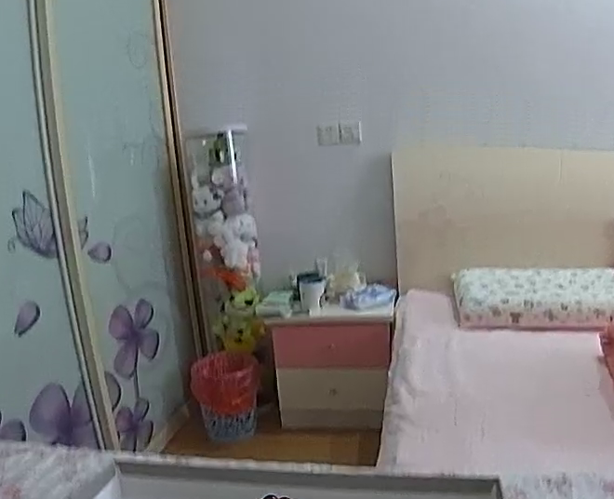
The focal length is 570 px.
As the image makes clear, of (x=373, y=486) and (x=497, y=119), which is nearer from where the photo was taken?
(x=373, y=486)

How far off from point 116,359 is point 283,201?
0.955 meters

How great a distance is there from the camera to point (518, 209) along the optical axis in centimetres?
212.6

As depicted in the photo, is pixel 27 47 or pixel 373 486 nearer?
pixel 373 486

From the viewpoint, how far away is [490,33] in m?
2.117

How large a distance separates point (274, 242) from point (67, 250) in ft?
3.209

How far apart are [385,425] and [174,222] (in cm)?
141.5

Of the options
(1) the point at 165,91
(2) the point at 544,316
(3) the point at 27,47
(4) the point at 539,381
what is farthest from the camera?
(1) the point at 165,91

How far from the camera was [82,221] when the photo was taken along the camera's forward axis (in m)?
1.698

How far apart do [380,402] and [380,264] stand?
576 millimetres

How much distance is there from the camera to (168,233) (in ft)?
7.555

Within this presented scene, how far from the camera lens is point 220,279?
7.494ft

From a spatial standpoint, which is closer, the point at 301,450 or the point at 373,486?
the point at 373,486

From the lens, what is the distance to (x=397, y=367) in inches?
61.16

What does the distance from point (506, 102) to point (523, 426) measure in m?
1.436

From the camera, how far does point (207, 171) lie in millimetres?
2229

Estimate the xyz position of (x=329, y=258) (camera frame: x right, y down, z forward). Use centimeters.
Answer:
(9.3, 3.5, 237.4)

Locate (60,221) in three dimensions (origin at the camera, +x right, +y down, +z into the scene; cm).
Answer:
(-72.2, -11.0, 159.9)

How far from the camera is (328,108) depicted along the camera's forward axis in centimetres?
229.0

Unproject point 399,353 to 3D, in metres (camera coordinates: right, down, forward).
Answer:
(0.273, 0.298, 1.653)

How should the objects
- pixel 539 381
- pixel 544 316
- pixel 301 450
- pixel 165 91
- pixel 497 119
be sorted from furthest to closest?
pixel 165 91 → pixel 497 119 → pixel 301 450 → pixel 544 316 → pixel 539 381

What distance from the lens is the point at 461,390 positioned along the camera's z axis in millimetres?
1344

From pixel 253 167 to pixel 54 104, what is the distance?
3.206ft
